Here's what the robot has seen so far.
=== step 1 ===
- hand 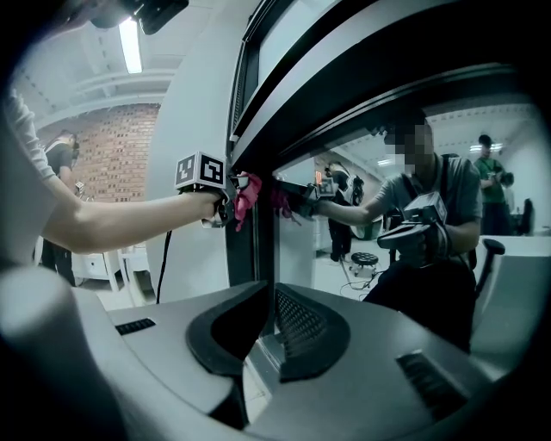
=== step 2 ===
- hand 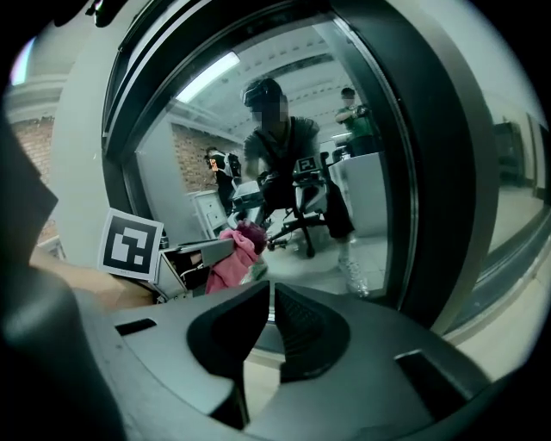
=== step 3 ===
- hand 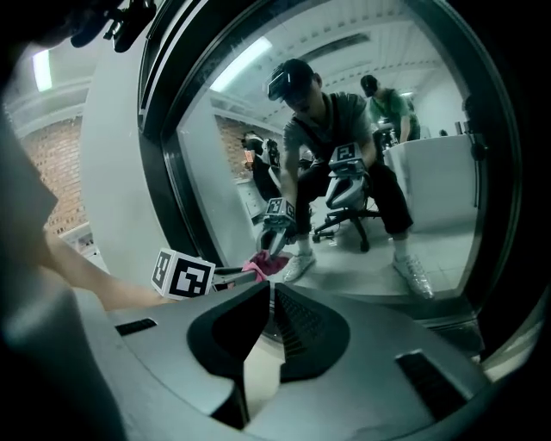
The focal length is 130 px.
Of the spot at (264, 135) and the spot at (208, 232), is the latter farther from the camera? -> No.
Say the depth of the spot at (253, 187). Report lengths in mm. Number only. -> 1992
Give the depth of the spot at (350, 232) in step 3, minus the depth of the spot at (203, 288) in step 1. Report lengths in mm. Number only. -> 507
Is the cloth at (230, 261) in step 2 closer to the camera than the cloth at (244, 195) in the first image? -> Yes.
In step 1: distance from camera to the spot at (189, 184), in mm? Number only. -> 206
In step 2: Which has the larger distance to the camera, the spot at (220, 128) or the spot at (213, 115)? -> spot at (220, 128)
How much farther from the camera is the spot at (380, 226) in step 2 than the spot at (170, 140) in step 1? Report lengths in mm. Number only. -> 406
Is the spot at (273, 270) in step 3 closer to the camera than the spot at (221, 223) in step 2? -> Yes.
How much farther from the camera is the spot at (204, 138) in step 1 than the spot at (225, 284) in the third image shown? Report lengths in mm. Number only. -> 184
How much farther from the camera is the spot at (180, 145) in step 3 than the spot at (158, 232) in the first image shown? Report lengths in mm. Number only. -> 310
